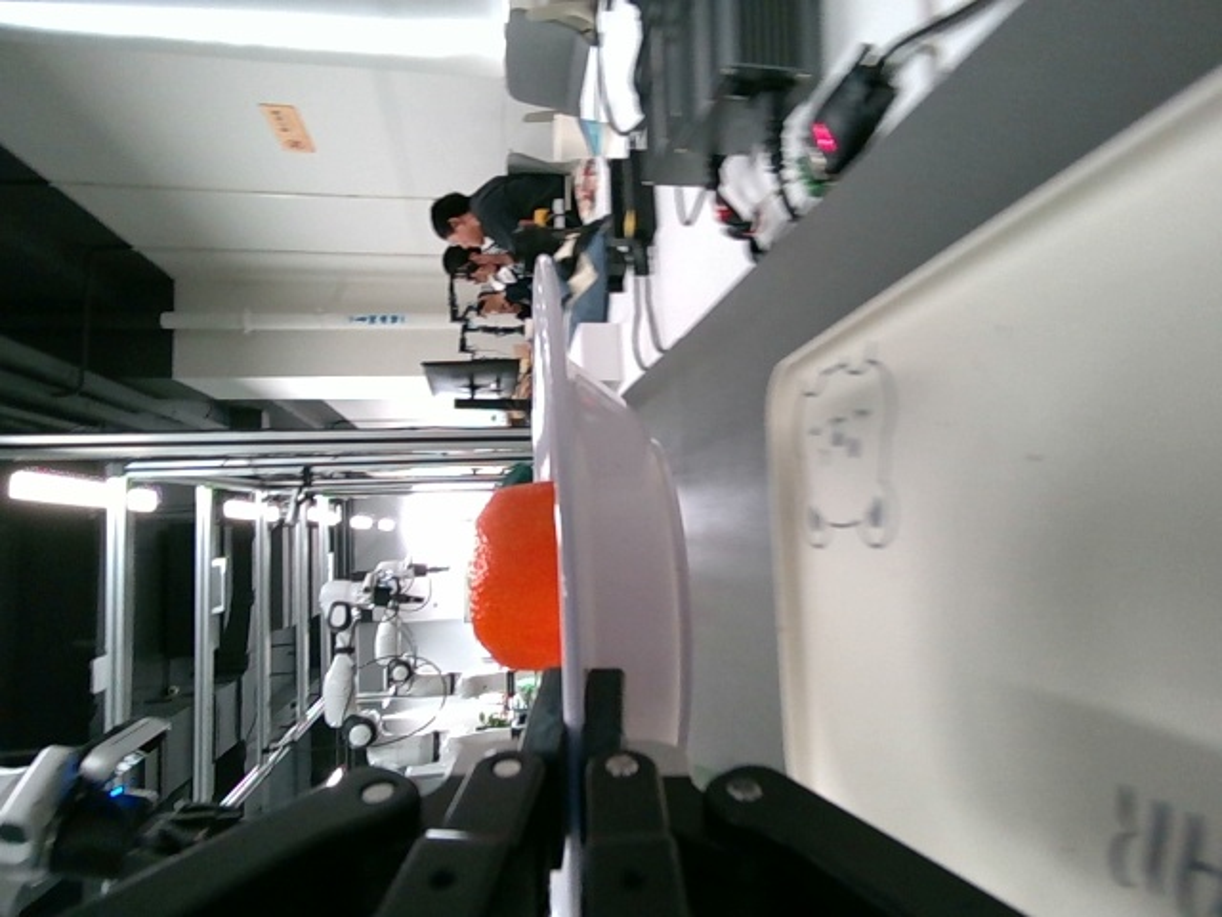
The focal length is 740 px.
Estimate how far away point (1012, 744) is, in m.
0.260
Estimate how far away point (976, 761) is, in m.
0.280
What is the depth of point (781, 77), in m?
0.436
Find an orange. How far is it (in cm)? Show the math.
Pixel: (516, 581)
Edge pixels: (514, 486), (514, 667)
Size in the image = 667 − 486 = 181 px
Physical size ≈ 5.9 cm
Depth = focal length × physical size ÷ size in the image = 740 × 5.9 ÷ 181 = 24.1 cm
